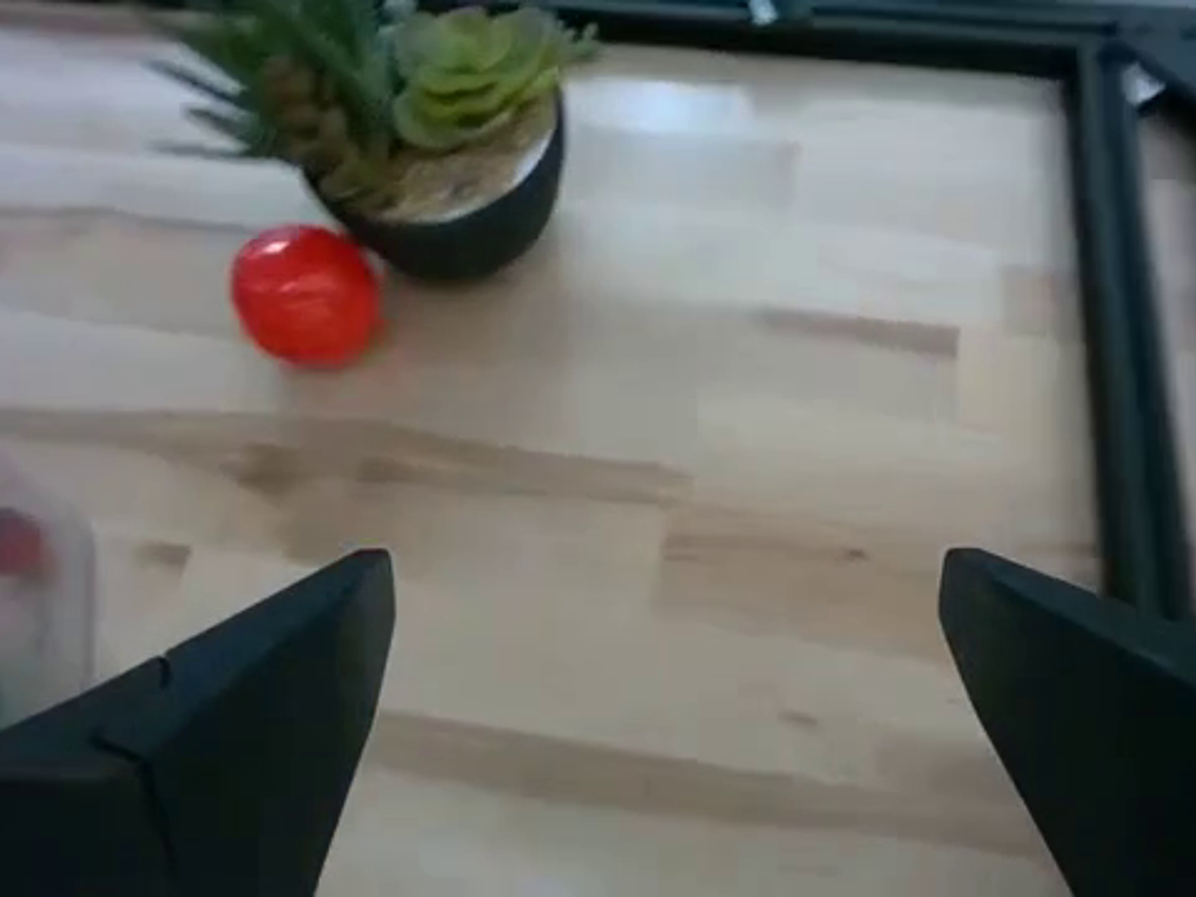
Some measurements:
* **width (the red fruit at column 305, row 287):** 5.3 cm
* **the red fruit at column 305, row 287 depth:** 29.8 cm
